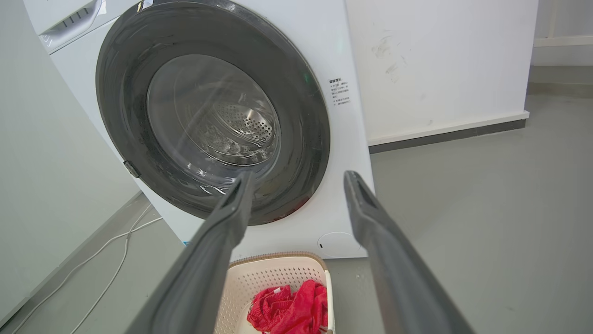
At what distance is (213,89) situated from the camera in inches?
18.76

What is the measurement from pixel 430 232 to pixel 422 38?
68.4 centimetres

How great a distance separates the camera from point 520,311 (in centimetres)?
45.4

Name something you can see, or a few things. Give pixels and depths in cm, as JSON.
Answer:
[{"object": "white washing machine", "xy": [343, 61], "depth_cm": 37.2}, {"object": "cream laundry basket", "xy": [273, 273], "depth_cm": 60.7}]

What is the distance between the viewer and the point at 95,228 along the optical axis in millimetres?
1131

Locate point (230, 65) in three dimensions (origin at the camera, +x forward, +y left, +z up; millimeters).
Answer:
(420, 116, 181)

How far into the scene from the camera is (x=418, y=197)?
2.636 feet

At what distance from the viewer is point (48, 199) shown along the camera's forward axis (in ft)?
3.15

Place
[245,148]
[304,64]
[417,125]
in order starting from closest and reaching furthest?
[304,64], [245,148], [417,125]

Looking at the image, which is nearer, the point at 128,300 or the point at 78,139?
the point at 128,300

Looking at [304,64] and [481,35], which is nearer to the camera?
[304,64]

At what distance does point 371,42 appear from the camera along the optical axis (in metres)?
0.86

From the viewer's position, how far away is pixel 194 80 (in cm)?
46.3

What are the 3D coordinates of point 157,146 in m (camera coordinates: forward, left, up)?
(0.542, 0.324, 0.043)

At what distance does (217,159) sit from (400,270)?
0.58 metres

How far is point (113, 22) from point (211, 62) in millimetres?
189

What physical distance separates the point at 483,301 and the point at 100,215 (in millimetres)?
1576

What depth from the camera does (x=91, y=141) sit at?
1.16 meters
